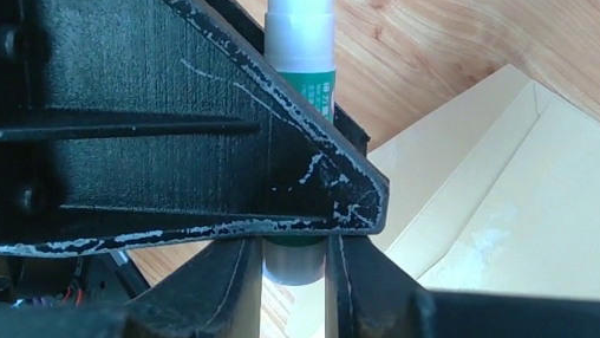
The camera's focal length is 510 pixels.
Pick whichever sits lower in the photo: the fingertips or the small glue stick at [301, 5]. the fingertips
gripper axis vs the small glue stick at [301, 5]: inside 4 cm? no
